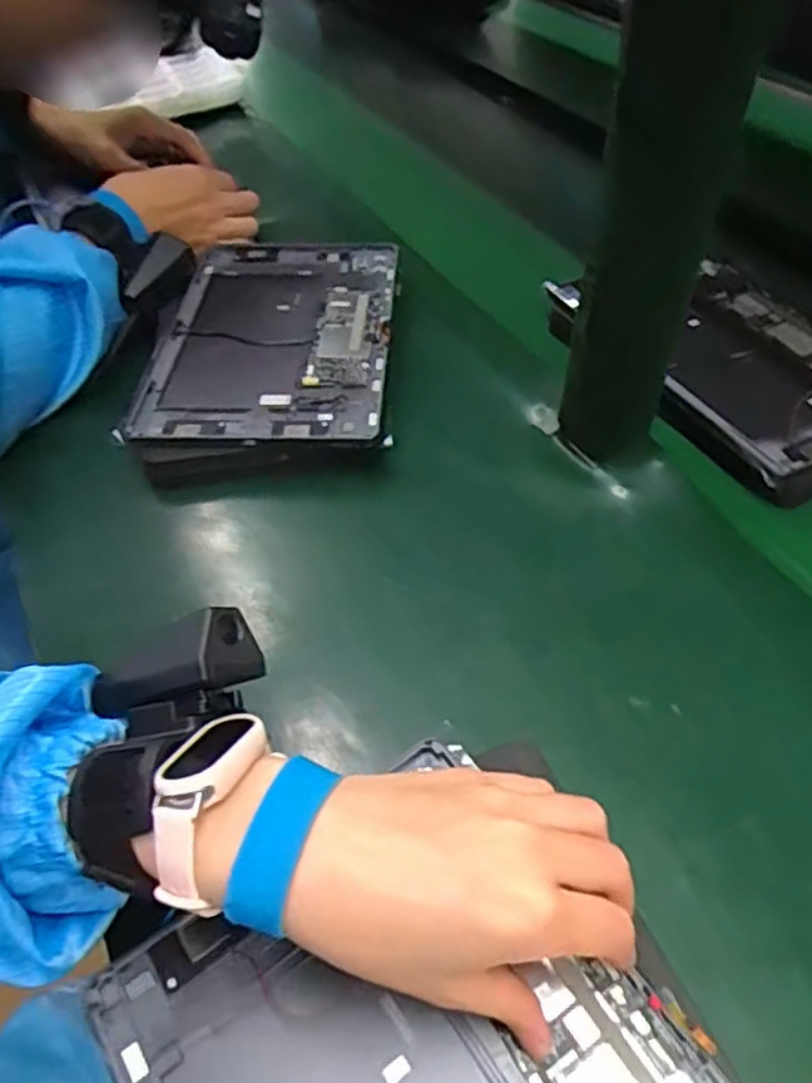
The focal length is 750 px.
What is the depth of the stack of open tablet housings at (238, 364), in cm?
56.7
